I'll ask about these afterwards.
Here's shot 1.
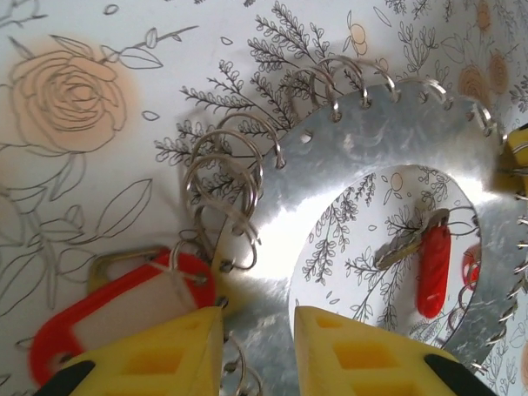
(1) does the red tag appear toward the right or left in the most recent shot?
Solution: Right.
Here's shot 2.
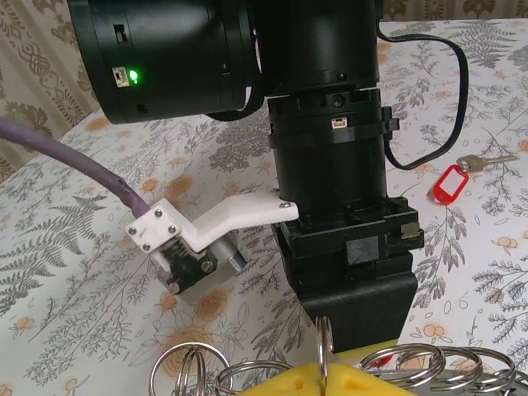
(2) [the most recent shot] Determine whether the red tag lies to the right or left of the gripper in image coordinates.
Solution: Right.
